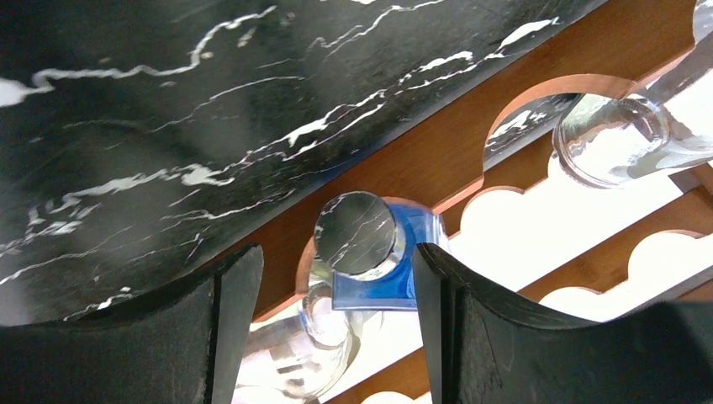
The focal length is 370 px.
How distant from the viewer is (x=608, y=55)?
15.0 cm

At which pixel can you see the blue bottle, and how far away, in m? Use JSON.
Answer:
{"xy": [361, 236], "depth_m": 0.140}

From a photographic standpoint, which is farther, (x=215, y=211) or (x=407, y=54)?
(x=215, y=211)

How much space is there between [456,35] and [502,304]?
0.302 feet

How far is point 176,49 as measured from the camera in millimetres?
74

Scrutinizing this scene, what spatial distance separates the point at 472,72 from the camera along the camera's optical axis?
0.520ft

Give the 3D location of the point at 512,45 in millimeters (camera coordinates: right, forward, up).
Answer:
(66, 154, 68)

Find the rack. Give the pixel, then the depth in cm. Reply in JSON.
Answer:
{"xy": [438, 161], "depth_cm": 15.8}

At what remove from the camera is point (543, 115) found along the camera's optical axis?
29.8 centimetres

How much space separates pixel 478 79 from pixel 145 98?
13.8 cm

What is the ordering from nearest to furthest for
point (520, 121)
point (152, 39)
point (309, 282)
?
point (152, 39) → point (309, 282) → point (520, 121)

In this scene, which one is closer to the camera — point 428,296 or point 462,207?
point 428,296

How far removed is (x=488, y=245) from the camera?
359 mm

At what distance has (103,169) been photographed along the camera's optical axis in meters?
0.093

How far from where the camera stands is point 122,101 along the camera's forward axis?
0.078m

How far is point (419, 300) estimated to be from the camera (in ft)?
0.446

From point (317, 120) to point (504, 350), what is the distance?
9.3 centimetres

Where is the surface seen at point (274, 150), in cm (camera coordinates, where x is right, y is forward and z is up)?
(-2.9, 12.9, 2.0)

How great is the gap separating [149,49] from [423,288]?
0.105 meters
